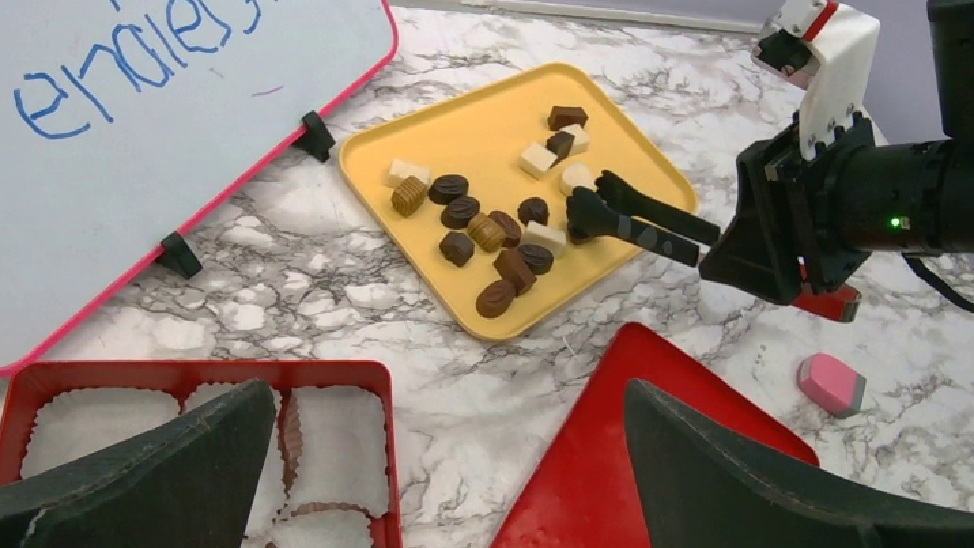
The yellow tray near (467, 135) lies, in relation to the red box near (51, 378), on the right side of it in the image.
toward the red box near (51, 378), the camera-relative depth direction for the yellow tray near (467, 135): closer
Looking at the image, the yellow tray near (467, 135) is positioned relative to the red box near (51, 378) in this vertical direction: up.
